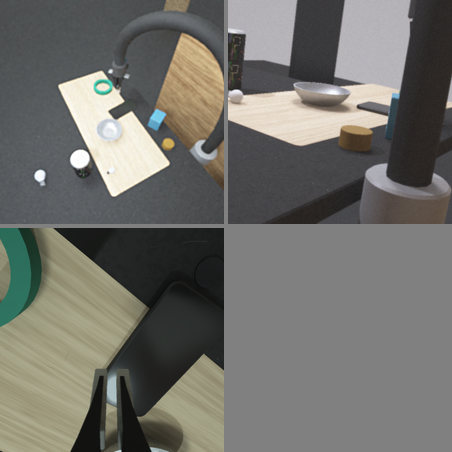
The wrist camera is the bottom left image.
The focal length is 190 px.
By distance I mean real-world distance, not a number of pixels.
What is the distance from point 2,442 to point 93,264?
10.01 inches

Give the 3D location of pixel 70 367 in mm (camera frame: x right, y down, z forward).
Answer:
(-44, 29, 199)

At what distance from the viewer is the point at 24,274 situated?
0.135 metres

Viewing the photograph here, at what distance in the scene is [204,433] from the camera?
0.245m

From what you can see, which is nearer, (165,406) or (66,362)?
(66,362)

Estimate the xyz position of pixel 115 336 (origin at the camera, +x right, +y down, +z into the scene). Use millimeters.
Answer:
(3, -3, 184)

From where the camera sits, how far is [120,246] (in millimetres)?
151

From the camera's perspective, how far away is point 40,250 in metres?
0.150

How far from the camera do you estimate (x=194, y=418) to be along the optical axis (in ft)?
0.764

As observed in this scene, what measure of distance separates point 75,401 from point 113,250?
0.534 ft

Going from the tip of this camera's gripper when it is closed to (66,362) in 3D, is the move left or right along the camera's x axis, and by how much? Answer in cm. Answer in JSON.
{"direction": "left", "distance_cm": 4.7}

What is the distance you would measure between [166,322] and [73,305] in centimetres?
8.3

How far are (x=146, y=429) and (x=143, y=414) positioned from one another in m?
0.037

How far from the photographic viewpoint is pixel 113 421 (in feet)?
0.768

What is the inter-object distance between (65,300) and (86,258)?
0.131 feet

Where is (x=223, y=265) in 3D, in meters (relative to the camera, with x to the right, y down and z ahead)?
(0.090, -0.061, 0.156)

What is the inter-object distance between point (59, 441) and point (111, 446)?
0.074 m

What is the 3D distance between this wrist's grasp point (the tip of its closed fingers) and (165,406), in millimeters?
143

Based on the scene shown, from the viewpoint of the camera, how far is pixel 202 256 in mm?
155

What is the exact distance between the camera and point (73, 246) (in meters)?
0.150

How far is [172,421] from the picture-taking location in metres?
0.235
